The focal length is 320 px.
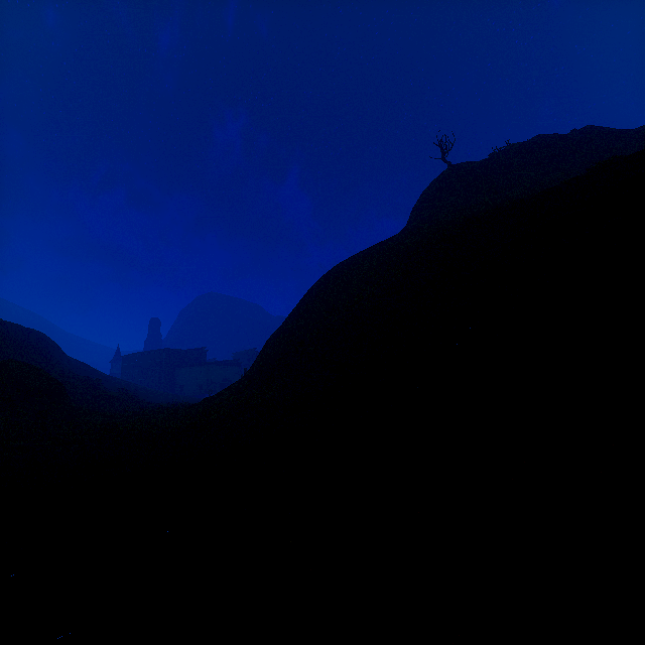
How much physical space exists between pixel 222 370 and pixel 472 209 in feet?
204

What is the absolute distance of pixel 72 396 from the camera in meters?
24.7

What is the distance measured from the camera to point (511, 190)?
2244 cm

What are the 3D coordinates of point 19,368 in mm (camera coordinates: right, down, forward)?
(-16566, 2508, 17641)

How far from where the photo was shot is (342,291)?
1970 cm

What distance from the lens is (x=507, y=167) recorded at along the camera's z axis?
26266mm

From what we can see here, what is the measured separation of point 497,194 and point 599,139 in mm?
10429

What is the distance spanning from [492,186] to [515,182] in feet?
5.15

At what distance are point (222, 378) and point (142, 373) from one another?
65.8 ft

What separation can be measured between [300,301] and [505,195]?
53.0ft

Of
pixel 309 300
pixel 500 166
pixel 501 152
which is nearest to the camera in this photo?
pixel 309 300

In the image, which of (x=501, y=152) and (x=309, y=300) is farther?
(x=501, y=152)

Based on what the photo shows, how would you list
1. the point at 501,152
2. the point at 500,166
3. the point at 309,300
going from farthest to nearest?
the point at 501,152
the point at 500,166
the point at 309,300

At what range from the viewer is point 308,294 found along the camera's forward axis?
2378cm

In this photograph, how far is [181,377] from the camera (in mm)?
71688

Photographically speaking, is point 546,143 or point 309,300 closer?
point 309,300

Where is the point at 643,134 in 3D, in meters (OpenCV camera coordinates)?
(25.10, -14.70, 25.22)

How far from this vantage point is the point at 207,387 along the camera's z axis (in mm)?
67500

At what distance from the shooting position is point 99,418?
17.9 m

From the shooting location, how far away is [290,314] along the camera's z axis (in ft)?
76.1

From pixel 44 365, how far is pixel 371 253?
3436 centimetres

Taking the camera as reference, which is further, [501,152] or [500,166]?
[501,152]

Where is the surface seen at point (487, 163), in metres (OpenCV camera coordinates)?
(14.27, -13.75, 27.94)
